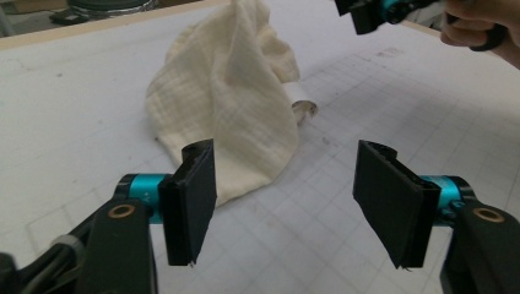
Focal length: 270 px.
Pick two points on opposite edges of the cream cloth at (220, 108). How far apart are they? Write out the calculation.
True size ≈ 13.6 cm
Opposite edges: (162, 142), (296, 65)
Apparent size = sqrt((296 - 162)^2 + (142 - 65)^2) = 155 px
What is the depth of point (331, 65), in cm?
34.7
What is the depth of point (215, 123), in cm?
21.1
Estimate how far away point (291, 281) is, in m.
0.15
